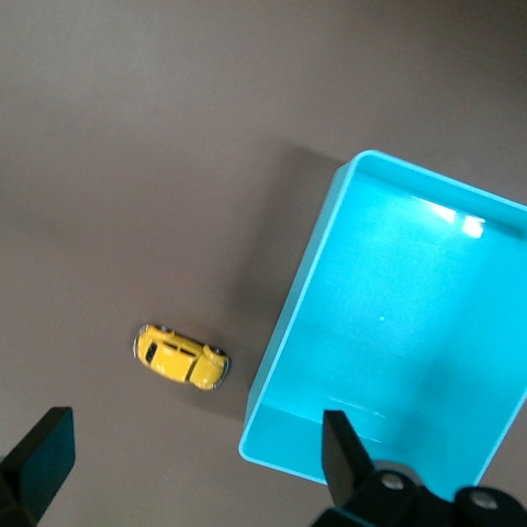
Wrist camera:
Should a hand pushing the yellow beetle car toward the gripper rest on its left side, camera's view? -> yes
Nudging the yellow beetle car sideways with fingers on its right side in the camera's view: toward the gripper or away from the gripper? -> away from the gripper
